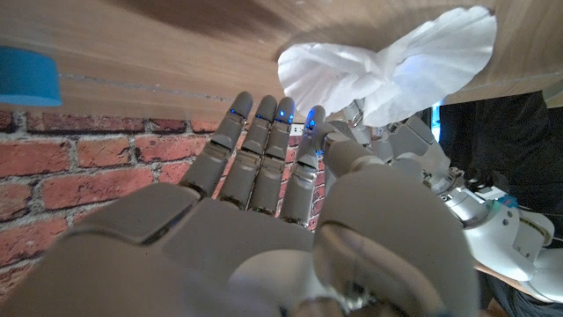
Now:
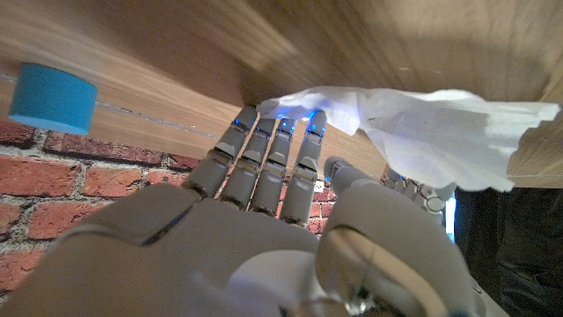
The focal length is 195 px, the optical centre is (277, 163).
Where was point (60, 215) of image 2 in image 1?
[66, 187]
